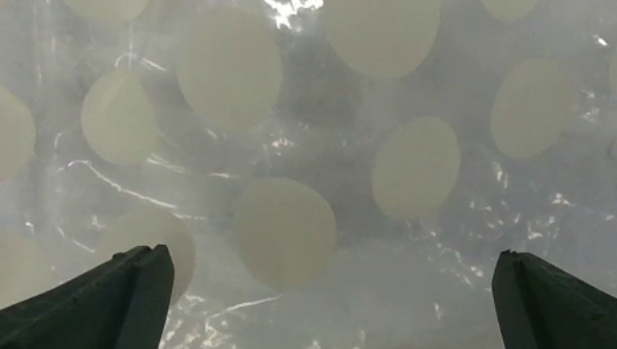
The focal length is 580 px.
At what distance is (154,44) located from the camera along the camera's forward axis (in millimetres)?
195

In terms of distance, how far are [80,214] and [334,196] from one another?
9.1cm

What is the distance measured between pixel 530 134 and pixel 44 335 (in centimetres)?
16.5

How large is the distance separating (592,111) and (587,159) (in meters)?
0.017

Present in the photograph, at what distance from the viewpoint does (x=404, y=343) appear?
21.8 cm

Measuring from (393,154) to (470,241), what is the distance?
0.044m

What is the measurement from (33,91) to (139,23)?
0.143ft

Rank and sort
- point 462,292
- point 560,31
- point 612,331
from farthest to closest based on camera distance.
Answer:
point 462,292, point 560,31, point 612,331

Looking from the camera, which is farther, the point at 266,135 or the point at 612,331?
the point at 266,135

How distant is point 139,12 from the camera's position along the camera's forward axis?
19.2 centimetres

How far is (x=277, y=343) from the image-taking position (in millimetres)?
219

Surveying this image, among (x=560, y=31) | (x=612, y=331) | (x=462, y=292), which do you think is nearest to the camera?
(x=612, y=331)

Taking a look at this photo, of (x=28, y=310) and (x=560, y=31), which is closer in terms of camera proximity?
(x=28, y=310)

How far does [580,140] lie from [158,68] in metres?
0.148

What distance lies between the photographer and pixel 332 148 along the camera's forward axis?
20.1 centimetres

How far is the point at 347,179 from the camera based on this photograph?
20.3 centimetres

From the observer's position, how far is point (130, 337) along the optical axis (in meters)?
0.122

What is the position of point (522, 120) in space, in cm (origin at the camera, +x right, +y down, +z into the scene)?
(7.5, -1.9, 19.7)

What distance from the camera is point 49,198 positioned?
209 millimetres

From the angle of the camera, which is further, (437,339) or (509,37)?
(437,339)

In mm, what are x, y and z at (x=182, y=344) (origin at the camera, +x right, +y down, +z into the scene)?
(-48, 65, 221)

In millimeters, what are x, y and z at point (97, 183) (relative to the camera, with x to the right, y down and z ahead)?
(-74, 3, 207)

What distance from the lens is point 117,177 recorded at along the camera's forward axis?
0.206 meters
